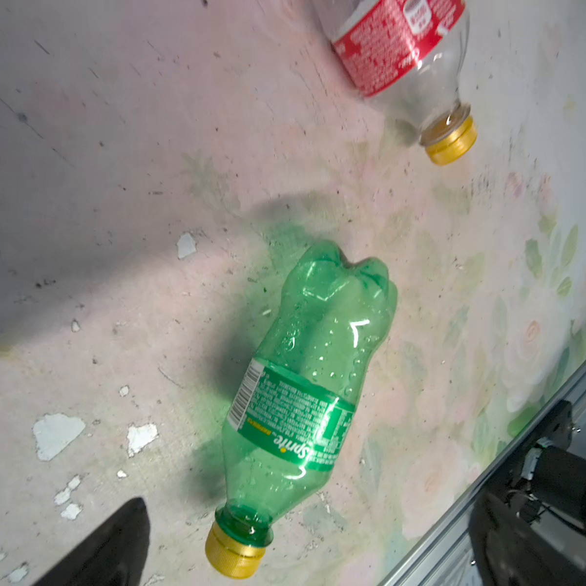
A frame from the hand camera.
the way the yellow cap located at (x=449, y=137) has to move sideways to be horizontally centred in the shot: left.
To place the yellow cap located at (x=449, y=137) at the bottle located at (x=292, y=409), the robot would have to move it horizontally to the left in the image.
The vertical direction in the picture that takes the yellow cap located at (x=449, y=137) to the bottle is down.
